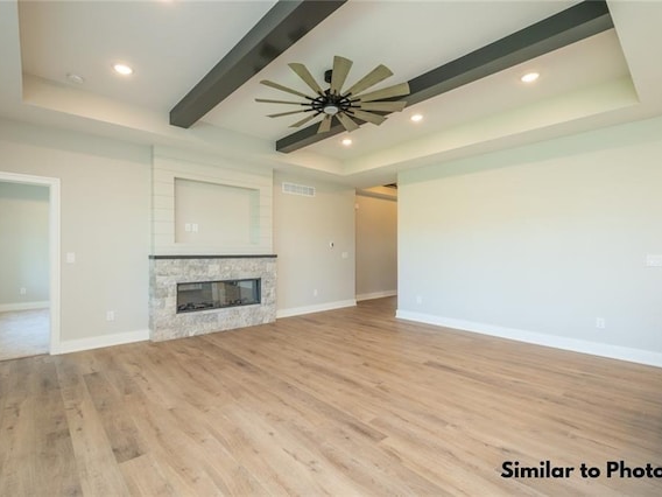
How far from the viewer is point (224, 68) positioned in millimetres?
2971

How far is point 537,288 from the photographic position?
468 centimetres

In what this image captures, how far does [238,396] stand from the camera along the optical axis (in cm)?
285

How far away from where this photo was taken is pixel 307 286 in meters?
6.65

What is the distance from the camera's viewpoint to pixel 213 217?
17.9 feet

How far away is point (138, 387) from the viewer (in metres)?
2.97

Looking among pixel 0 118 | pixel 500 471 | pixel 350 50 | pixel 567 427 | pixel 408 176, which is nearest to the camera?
pixel 500 471

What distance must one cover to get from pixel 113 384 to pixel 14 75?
2857 millimetres

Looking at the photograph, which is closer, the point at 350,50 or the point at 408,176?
the point at 350,50

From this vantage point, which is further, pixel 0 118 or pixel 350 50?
pixel 0 118

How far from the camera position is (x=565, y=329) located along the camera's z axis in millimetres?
4435

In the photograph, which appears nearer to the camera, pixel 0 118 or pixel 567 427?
pixel 567 427

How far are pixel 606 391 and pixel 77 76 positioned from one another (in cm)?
583

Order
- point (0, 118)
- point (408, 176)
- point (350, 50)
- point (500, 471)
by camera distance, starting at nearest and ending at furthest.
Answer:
point (500, 471) → point (350, 50) → point (0, 118) → point (408, 176)

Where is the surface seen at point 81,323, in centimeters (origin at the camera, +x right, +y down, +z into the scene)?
(-317, 95, 407)

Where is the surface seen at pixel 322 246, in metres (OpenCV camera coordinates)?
(-0.20, -0.03, 6.93)

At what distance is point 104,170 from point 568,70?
5.41 m

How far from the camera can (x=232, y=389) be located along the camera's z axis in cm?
300

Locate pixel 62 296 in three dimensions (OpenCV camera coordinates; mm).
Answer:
(-3316, 597, 3953)

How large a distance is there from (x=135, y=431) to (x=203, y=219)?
3612 mm

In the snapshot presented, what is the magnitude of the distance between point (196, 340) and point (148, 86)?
3.23 m

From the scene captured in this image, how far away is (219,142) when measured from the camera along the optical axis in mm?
4745

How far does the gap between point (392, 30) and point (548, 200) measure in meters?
3.24
